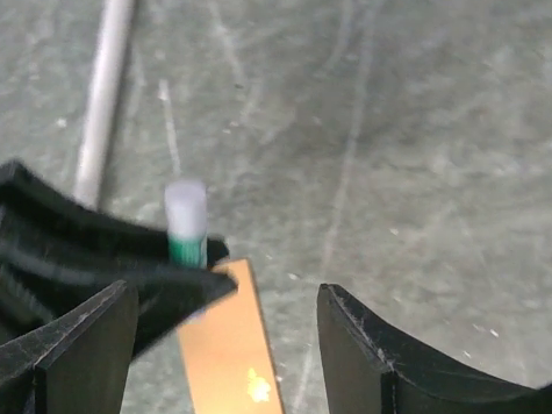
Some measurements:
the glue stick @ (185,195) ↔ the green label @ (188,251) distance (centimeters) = 3
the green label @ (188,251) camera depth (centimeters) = 25
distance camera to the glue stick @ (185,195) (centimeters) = 24
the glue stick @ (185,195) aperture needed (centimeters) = 2
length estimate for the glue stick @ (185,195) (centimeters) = 4
